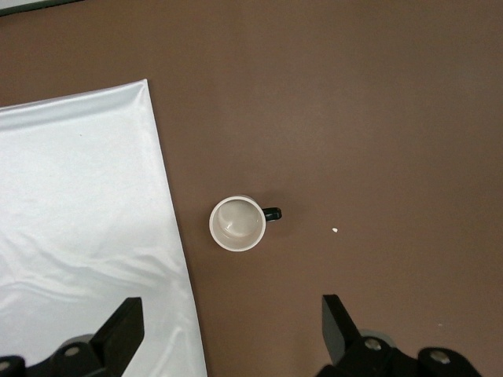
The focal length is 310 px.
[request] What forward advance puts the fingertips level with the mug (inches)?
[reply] 16.8 inches
